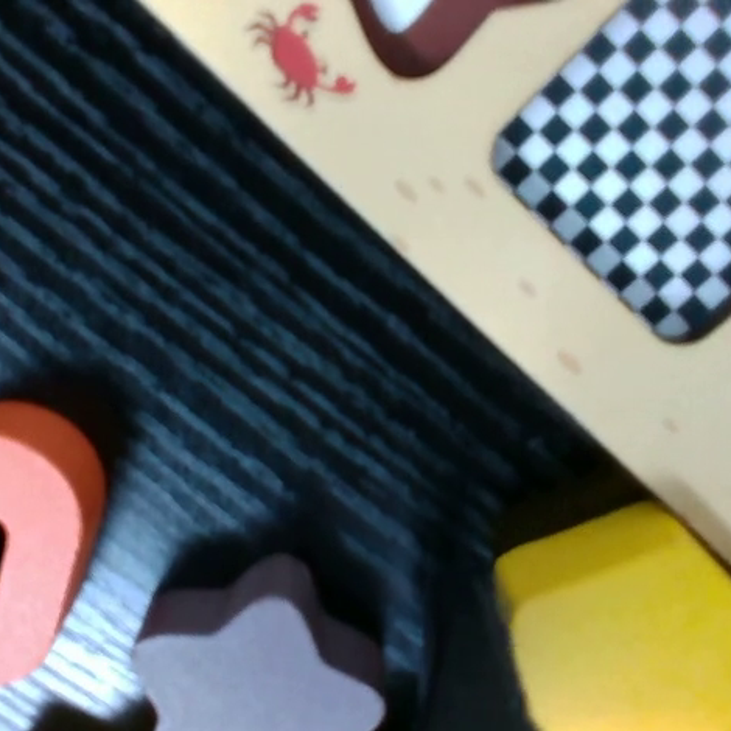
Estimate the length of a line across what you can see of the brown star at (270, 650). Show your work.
True size ≈ 2.8 cm
Endpoints: (134, 650), (378, 650)
Size in pixels = 378 - 134 = 244 px
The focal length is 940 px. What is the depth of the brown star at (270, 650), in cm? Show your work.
Depth = focal length × true size / size in pixels = 940 × 2.8 / 244 = 10.8 cm
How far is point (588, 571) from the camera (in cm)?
9.6
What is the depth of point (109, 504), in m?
0.112
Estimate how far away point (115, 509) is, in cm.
11.2
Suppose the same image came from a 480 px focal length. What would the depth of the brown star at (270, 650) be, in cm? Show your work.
Depth = focal length × true size / size in pixels = 480 × 2.8 / 244 = 5.5 cm
